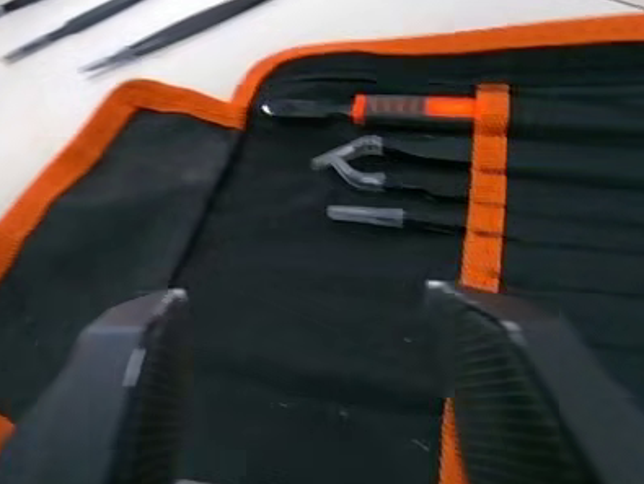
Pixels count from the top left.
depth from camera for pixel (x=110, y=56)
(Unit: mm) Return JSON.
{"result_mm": 292}
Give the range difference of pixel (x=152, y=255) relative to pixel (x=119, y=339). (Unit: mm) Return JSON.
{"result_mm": 125}
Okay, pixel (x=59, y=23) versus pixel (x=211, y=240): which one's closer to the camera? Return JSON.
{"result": "pixel (x=211, y=240)"}
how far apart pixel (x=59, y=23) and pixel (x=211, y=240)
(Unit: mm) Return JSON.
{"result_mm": 192}
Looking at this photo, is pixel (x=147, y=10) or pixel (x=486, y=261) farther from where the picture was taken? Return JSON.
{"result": "pixel (x=147, y=10)"}
